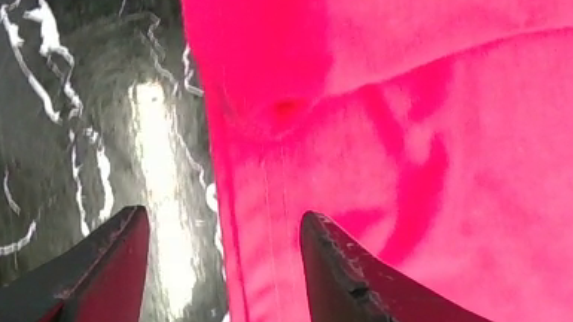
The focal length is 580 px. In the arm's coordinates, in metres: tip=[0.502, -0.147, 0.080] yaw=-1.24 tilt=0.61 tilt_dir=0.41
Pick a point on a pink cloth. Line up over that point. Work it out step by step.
Pink cloth: pixel (445, 32)
Going straight down, the gripper lands at: (235, 160)
Offset right in the picture ~ 0.065 m
Offset up in the picture ~ 0.047 m
Picture right, in the arm's axes = (cos(yaw), sin(yaw)) = (cos(-1.24), sin(-1.24)) = (0.325, -0.946)
Picture up, in the arm's axes = (-sin(yaw), cos(yaw)) = (0.946, 0.325)
Move = offset right * picture right + offset up * picture up = 0.065 * (0.325, -0.946) + 0.047 * (0.946, 0.325) = (0.066, -0.046) m
New position = tip + move = (0.502, -0.147) + (0.066, -0.046) = (0.568, -0.193) m
Distance to move = sqrt(0.066**2 + (-0.046)**2) = 0.080 m
Lined up before the move (within 0.02 m)? 0.080 >= 0.02, so no
